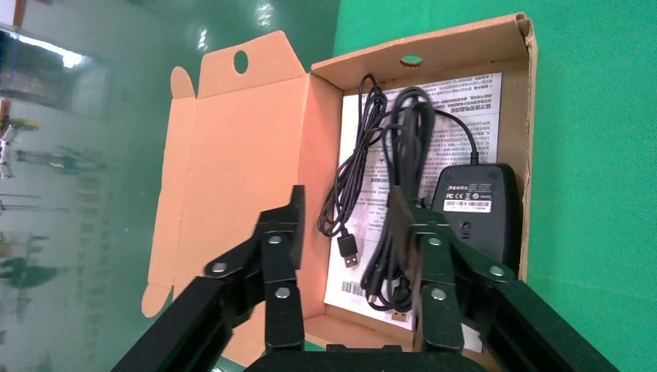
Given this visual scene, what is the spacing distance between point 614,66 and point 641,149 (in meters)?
0.051

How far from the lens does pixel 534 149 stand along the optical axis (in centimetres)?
21.8

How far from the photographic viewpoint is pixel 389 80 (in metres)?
0.282

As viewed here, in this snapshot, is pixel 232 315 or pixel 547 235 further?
pixel 547 235

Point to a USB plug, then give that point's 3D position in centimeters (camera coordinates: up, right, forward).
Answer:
[349,251], at (-5.2, 1.6, 28.5)

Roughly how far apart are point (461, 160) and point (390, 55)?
0.092 meters

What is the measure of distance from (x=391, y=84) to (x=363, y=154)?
6.3 centimetres

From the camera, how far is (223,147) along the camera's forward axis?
0.360 meters

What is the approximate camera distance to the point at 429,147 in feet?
0.846

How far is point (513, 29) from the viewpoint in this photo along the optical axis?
19.6 cm

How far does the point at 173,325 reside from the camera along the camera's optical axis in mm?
86

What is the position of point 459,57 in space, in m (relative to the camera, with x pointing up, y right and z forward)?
(0.093, 0.091, 0.235)

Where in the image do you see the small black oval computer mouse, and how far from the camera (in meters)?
(476, 214), 0.210 meters

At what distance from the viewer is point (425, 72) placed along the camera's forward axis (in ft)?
0.858

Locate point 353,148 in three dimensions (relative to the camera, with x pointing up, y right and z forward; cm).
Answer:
(3.7, 2.2, 30.1)

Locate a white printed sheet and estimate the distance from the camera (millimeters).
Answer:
(457, 101), 248 millimeters

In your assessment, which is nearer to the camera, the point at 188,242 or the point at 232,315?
the point at 232,315

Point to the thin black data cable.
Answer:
(404, 178)

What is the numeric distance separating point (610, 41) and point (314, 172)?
0.218 m

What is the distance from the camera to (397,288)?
0.254 meters
